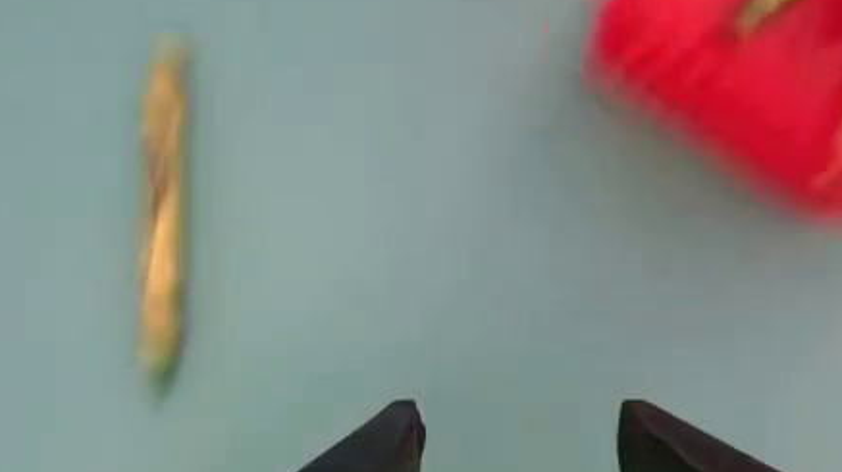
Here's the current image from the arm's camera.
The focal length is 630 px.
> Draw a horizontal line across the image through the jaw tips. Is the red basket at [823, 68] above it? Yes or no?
yes
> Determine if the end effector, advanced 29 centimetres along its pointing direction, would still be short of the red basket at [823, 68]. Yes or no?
no
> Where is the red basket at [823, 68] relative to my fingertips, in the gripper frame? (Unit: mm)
right 108 millimetres, up 65 millimetres and forward 124 millimetres
